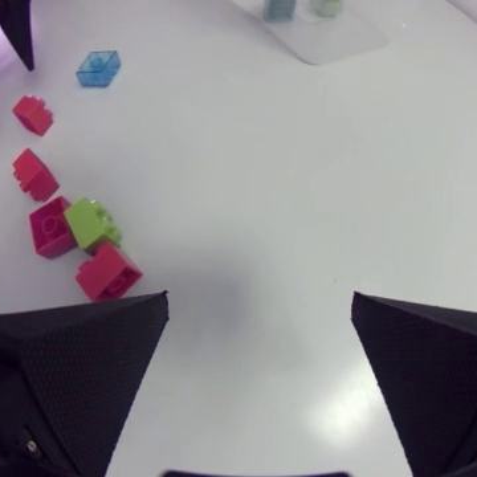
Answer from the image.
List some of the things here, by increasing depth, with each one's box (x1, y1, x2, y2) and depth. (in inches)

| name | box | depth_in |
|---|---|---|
| red toy brick | [76, 242, 142, 301] | 6.1 |
| lime green toy brick | [64, 199, 121, 253] | 6.4 |
| red toy brick | [29, 196, 77, 258] | 6.7 |
| red toy brick | [13, 148, 58, 201] | 6.8 |
| red toy brick | [13, 97, 53, 136] | 7.6 |
| translucent blue toy brick | [77, 50, 121, 87] | 8.9 |
| clear plastic tray | [231, 0, 388, 65] | 11.1 |

